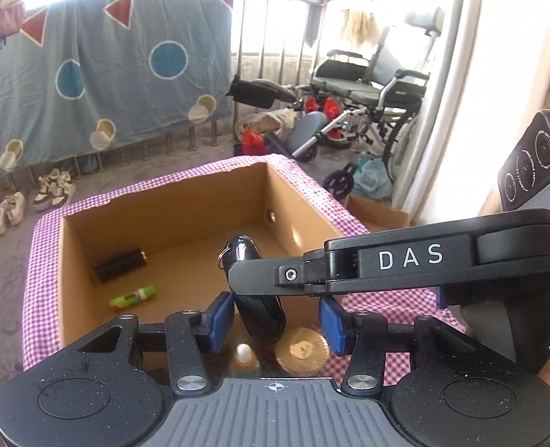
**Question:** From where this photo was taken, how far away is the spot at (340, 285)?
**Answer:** Roughly 8.6 centimetres from the viewpoint.

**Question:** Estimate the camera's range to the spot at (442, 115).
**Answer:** Somewhere near 93.8 centimetres.

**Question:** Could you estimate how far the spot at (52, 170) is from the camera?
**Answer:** Maybe 119.8 centimetres.

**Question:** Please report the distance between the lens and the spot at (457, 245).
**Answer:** Maybe 6.1 centimetres.

